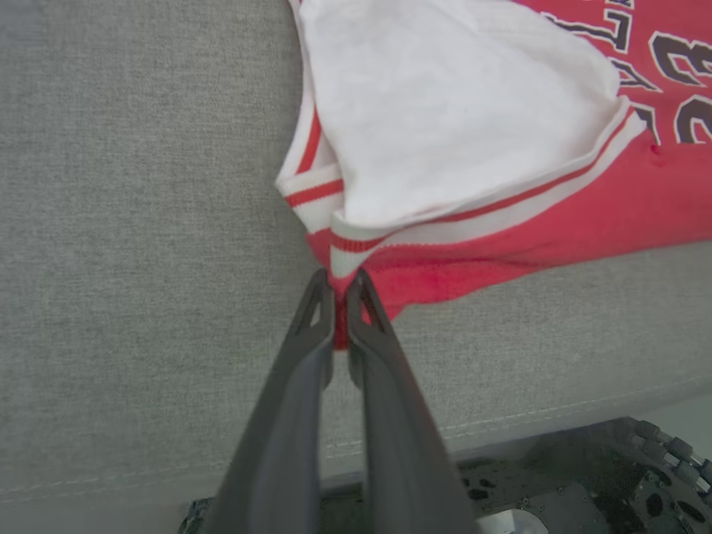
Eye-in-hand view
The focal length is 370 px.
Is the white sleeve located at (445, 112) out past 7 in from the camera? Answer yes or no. no
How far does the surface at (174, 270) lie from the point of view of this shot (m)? 0.131 m
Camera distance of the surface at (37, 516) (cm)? 12.1 cm
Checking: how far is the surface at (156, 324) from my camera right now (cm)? 12.9 cm
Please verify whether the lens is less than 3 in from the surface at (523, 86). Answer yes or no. no
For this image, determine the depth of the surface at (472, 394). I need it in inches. 6.7 in
